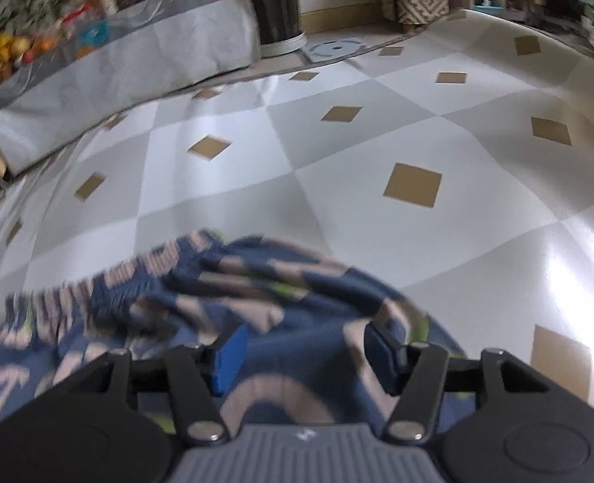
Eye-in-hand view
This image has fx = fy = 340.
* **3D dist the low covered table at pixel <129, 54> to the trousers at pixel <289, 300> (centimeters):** 130.5
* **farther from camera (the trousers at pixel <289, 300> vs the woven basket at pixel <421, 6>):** woven basket
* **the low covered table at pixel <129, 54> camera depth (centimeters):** 104.5
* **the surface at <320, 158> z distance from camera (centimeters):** 34.3
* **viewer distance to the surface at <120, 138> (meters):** 0.450
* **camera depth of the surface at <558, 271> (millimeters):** 171
